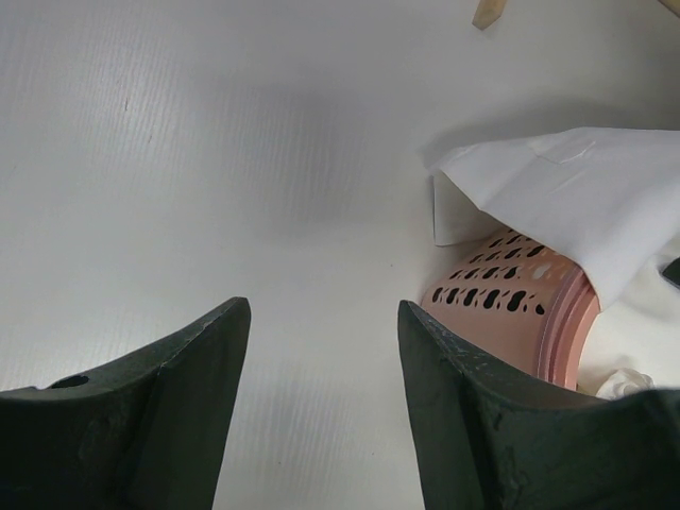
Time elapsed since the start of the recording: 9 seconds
Operator: depth of the container at column 510, row 308
(in inches) Reply in plain English.
Robot: The estimated depth of the container at column 510, row 308 from the camera is 8.6 inches.
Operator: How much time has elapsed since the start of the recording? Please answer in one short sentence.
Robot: The elapsed time is 9 seconds.
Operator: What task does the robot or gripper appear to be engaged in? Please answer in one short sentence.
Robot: It appears to be tidying items on a white surface, although the exact task is not certain.
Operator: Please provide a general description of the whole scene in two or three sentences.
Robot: Two dark gripper fingers extend from the bottom of the view over a mostly bare white surface. On the right, a pink perforated container lies on its side with a white, paper-like sheet draped across it. A crumpled white item, part of a small black object and light brown pieces are also visible towards the right and upper edges.
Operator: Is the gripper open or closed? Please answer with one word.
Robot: Open
